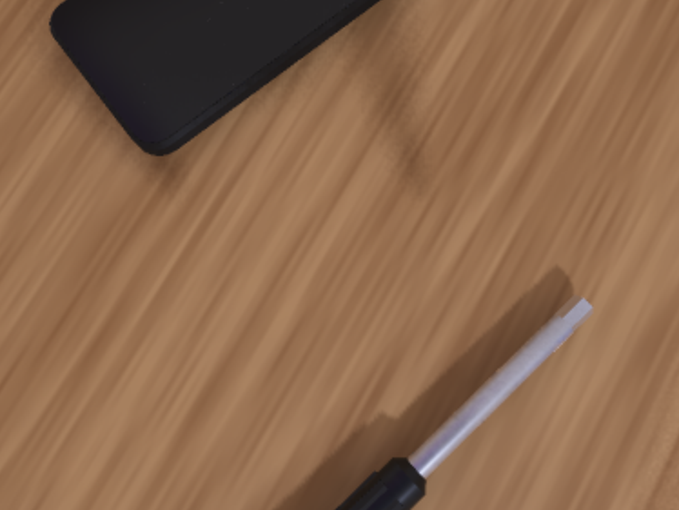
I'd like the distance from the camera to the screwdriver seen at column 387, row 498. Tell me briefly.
Around 156 mm.

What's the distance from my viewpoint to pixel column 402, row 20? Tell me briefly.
It's about 209 mm away.

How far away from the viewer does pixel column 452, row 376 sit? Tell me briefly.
That's 178 mm.

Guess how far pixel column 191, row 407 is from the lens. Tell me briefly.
I'd estimate 182 mm.

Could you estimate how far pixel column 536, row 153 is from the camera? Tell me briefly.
Pixel column 536, row 153 sits about 194 mm away.

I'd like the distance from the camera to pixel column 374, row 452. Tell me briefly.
It's about 174 mm away.

